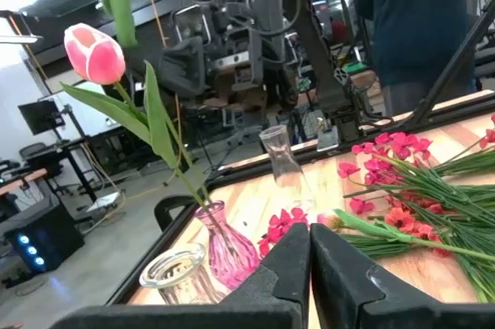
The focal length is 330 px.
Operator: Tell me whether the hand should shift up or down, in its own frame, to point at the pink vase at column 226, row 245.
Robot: Down.
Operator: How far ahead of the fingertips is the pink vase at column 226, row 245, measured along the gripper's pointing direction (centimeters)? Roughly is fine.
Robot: ~24 cm.
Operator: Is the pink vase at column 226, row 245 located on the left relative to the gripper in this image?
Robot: Yes.
